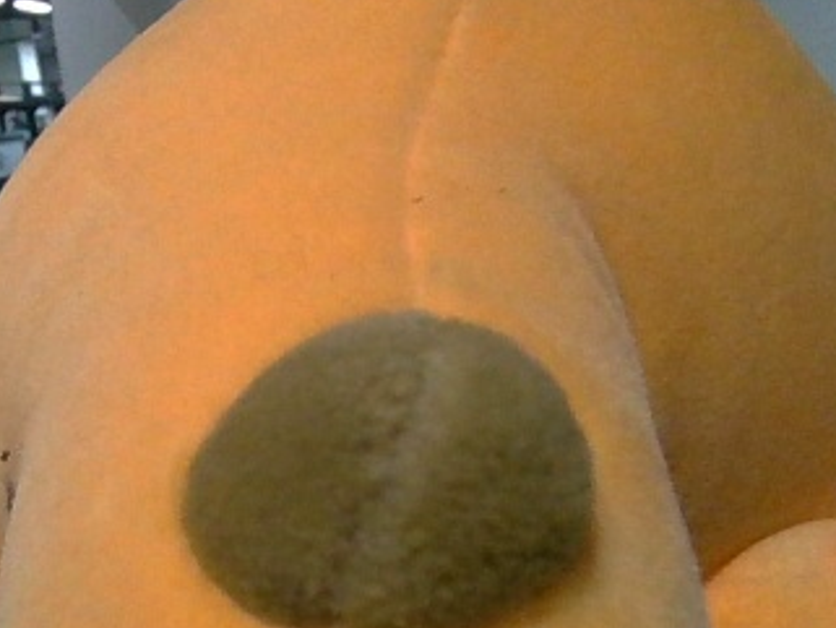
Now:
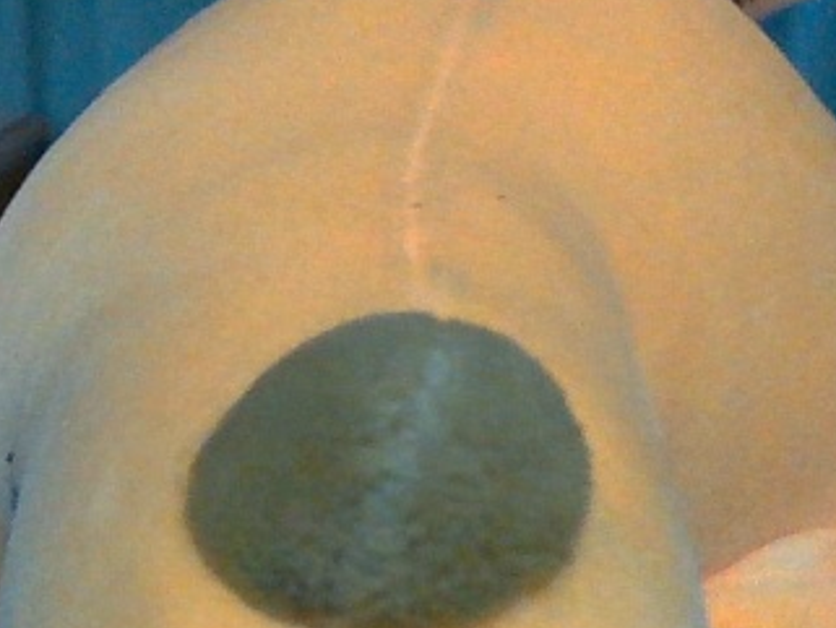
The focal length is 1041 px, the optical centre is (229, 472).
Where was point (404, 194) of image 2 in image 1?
moved
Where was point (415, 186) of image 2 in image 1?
moved
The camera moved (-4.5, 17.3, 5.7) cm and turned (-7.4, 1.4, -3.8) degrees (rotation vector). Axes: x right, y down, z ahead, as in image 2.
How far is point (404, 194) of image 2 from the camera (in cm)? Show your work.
Same point in image 1: it moved, so can't triangulate
Depth by eye ≈ 7.5 cm
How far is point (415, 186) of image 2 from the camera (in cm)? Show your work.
Same point in image 1: it moved, so can't triangulate
Depth by eye ≈ 7.7 cm
